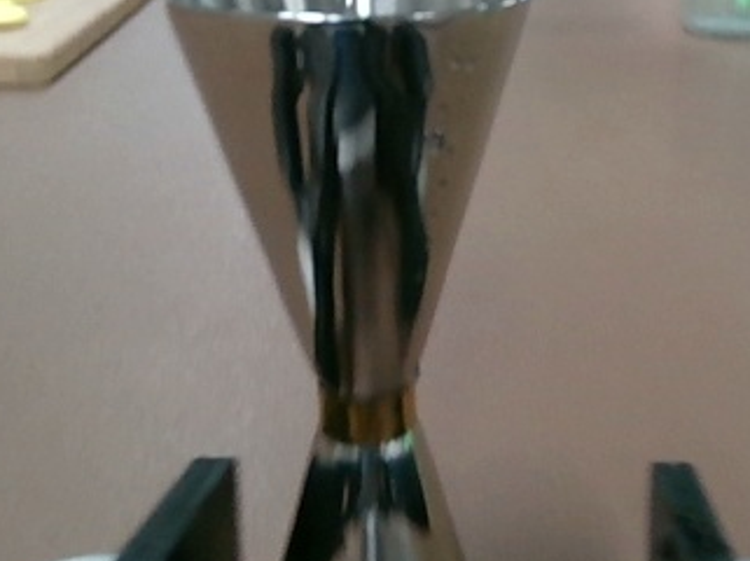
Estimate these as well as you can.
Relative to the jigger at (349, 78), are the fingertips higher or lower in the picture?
The fingertips are lower in the picture.
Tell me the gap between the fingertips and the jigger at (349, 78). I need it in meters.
It's 0.095 meters.
